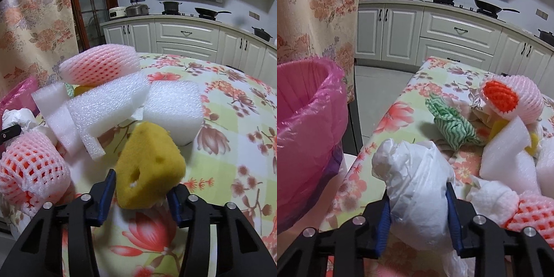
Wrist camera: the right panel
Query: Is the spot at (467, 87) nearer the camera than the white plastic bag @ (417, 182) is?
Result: no
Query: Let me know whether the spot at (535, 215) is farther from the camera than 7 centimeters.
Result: yes
